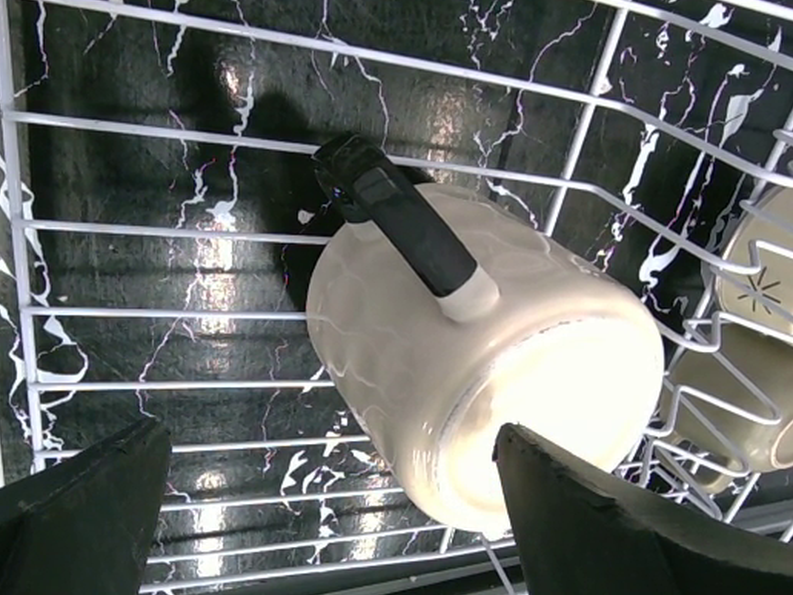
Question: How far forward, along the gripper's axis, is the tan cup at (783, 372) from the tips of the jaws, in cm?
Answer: 8.9 cm

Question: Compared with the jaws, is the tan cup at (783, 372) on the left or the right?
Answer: Right

